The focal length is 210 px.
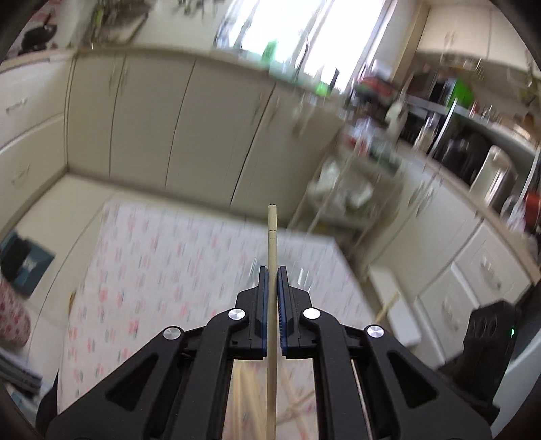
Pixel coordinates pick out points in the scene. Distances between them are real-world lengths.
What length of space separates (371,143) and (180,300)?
2.929 ft

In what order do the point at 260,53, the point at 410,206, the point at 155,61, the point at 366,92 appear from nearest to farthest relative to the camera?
the point at 155,61
the point at 410,206
the point at 366,92
the point at 260,53

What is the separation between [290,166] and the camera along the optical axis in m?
1.001

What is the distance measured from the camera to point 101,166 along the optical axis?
85.8cm

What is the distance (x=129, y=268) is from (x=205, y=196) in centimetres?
85.7

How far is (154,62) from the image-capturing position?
0.612 metres

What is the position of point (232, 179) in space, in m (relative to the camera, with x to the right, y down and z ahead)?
(-0.185, -0.203, 1.030)

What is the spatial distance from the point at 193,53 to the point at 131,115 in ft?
1.350

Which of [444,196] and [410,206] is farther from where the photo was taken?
[410,206]

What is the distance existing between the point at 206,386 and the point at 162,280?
0.268 metres

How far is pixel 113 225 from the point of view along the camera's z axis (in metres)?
0.292

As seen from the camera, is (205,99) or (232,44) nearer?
(205,99)

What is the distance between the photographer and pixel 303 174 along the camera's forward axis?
3.382ft

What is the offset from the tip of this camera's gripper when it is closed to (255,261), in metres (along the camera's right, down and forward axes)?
(-0.025, 0.040, 0.249)

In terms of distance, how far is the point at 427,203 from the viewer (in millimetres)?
741

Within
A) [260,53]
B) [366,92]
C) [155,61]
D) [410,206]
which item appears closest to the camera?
[155,61]

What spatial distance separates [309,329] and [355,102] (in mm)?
1181

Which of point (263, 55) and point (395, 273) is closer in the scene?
point (395, 273)

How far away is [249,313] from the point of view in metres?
0.084

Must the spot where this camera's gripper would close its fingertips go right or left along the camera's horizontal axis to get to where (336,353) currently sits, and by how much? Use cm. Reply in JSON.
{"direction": "right", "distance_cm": 2.3}

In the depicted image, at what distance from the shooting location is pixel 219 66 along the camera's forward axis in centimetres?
68.8

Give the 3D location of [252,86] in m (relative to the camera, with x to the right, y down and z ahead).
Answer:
(-0.073, -0.570, 0.761)

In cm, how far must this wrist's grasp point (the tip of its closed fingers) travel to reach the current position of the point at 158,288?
20.9

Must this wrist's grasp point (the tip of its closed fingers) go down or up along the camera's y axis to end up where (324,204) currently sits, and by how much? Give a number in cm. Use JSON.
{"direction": "up", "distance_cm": 10.2}

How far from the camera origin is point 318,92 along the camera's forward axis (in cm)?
78.8

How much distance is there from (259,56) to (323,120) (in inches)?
33.19

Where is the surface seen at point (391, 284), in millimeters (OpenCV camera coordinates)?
(539, 282, 776)
